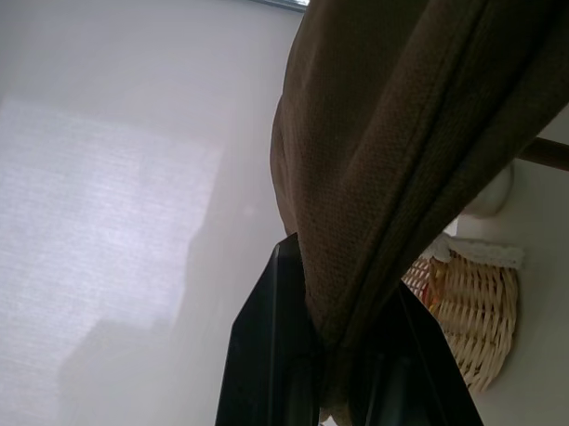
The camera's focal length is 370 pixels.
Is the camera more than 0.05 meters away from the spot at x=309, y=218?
yep

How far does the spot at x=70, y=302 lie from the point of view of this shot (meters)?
0.631 meters

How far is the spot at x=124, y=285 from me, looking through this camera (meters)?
0.643 meters

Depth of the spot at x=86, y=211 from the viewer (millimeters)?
653 millimeters

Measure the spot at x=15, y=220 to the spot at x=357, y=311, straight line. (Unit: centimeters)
75.9 centimeters

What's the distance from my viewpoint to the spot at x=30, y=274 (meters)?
0.639 meters

